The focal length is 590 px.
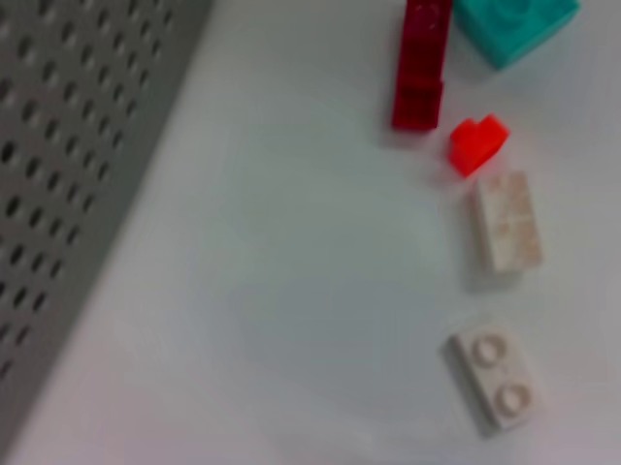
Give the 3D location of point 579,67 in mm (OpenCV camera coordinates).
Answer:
(98, -60, 212)

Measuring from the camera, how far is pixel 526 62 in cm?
21.4

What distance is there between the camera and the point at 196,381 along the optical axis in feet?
0.648

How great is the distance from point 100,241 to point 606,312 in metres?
0.165

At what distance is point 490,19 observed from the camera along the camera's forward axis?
0.681 feet

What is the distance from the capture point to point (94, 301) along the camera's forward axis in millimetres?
204

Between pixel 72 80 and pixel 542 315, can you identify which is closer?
pixel 72 80

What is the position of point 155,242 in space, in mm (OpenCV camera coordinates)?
(-52, 2, 208)

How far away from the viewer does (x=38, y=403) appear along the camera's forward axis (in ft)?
0.650

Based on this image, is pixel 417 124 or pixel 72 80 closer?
pixel 72 80

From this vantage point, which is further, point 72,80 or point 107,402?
point 107,402

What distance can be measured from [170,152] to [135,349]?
0.231 ft

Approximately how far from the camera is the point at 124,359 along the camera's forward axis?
0.200 metres

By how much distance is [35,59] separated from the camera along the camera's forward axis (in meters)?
0.129

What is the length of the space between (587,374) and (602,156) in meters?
0.074

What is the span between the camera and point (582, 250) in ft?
0.655

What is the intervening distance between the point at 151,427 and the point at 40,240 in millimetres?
76

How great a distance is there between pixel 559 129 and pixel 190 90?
132mm

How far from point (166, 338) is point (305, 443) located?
58 millimetres

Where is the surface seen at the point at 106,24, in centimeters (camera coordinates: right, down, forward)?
(-5.0, -5.3, 15.0)

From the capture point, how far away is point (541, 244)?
0.201 metres
